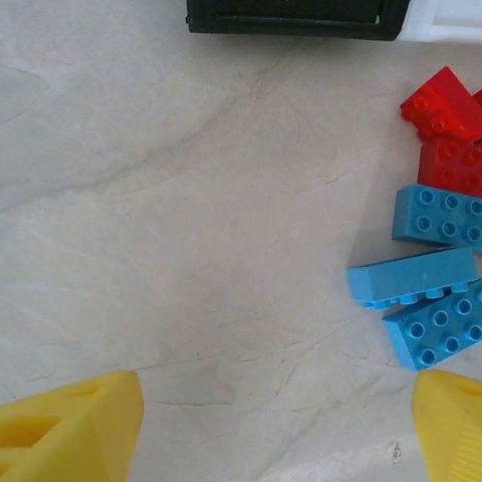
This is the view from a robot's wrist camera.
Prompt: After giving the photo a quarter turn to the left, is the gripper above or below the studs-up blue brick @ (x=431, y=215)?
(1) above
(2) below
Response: (2)

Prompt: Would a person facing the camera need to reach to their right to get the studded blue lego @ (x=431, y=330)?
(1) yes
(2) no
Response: (2)

